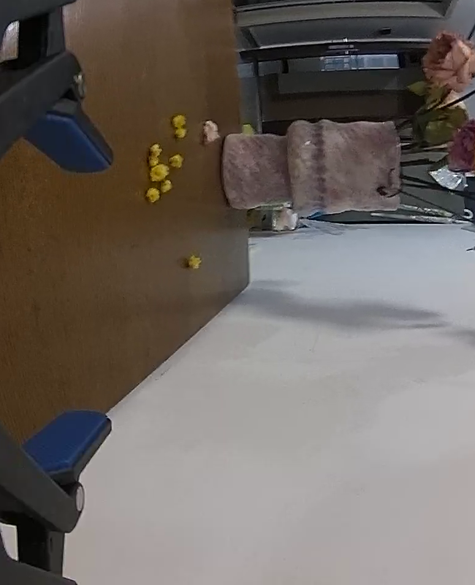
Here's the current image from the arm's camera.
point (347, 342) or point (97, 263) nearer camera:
Point (97, 263)
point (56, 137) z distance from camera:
10.0 centimeters
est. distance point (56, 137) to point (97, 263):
20.2 centimeters
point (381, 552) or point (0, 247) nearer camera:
Point (381, 552)
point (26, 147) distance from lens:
21.9 centimeters
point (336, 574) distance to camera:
15.4 centimeters
